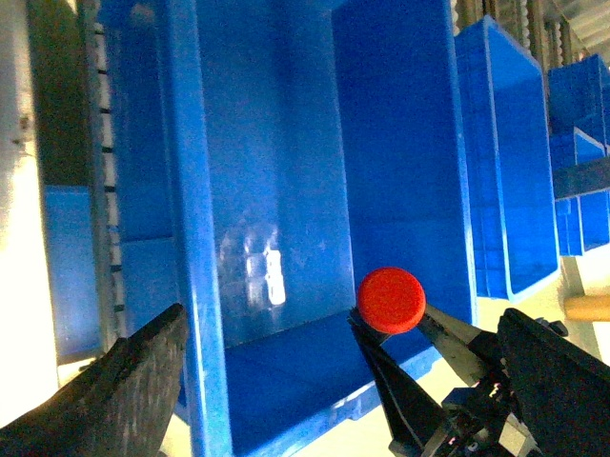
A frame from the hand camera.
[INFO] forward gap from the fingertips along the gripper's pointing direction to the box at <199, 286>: 7.7cm
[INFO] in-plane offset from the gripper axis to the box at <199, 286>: 6.2cm left, then 5.0cm down
